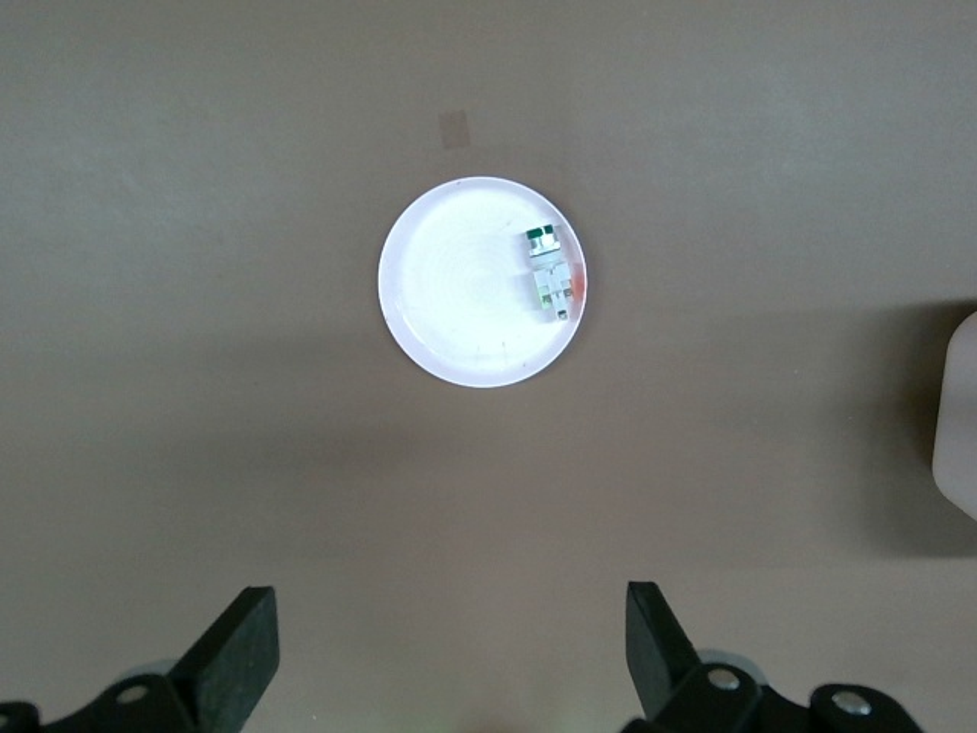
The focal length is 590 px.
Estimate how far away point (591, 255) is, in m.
0.528
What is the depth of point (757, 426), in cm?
55.9
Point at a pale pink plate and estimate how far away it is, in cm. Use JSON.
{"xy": [458, 290], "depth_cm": 53.8}
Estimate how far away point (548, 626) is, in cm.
61.8
